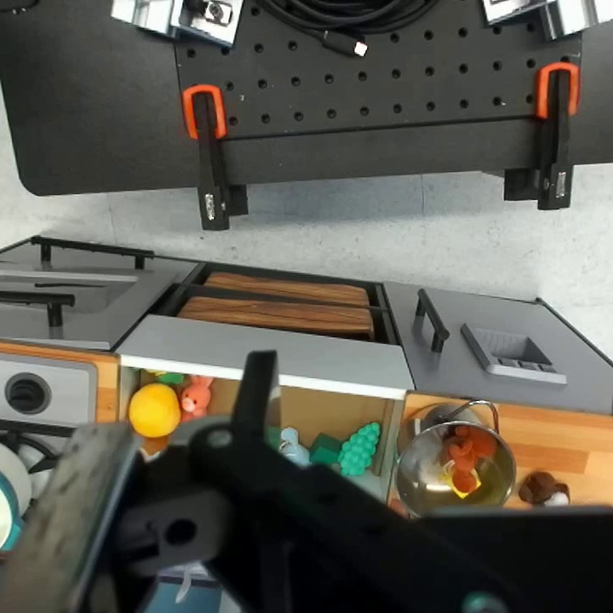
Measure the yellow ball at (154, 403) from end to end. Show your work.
Actual span ≈ 6.3 cm
Edges: (154, 383), (154, 437)
Span in the image = 437 - 383 = 54 px
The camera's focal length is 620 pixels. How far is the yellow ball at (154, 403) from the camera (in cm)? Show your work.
Distance = focal length × actual span / span in the image = 620 × 6.3 / 54 = 72.3 cm
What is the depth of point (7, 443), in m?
0.679
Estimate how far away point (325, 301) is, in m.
1.016
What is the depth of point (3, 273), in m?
0.916
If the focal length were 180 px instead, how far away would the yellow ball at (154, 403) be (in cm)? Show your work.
Distance = focal length × actual span / span in the image = 180 × 6.3 / 54 = 21.0 cm
